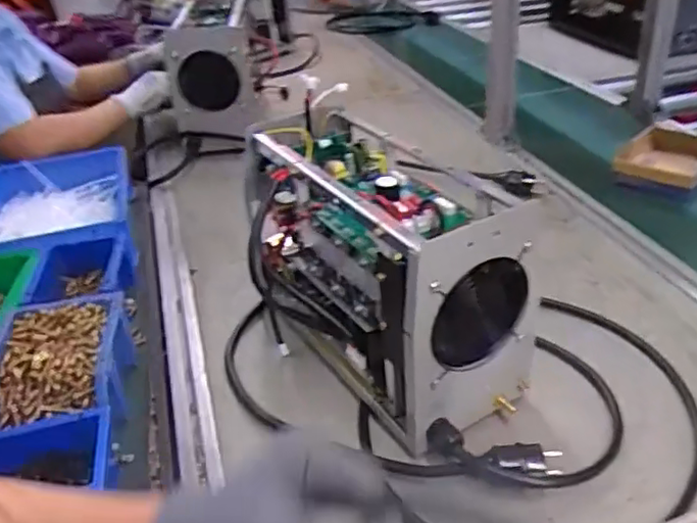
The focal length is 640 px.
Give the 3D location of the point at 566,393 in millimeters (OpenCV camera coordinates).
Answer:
(234, 141, 675)

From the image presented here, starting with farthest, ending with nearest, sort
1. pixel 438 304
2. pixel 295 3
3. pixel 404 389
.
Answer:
pixel 295 3 > pixel 404 389 > pixel 438 304

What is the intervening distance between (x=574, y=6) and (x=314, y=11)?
988 mm

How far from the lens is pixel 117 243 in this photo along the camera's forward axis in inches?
33.05

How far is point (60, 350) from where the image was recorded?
668 mm

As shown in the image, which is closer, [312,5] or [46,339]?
[46,339]

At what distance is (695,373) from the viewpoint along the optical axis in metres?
0.67

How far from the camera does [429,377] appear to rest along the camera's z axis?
56.9cm

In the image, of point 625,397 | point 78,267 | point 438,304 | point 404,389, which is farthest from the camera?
point 78,267

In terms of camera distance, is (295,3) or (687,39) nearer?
(687,39)

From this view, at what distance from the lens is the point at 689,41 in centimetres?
162.2

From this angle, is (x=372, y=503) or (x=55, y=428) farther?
(x=55, y=428)

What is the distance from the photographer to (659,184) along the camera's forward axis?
3.325 feet

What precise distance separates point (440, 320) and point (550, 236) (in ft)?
1.54

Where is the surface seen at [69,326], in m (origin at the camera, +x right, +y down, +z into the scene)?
(-0.292, 0.068, 0.700)

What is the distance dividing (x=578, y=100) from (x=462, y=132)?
1.138 feet

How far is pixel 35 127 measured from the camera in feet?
4.01

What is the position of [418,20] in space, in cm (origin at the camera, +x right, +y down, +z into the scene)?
(23.9, -81.2, 216.4)

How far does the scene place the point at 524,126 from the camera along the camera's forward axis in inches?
48.01

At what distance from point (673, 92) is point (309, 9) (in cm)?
149.2

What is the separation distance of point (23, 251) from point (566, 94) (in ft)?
3.88

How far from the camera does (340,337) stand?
692mm

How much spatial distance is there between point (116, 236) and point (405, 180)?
0.41 meters
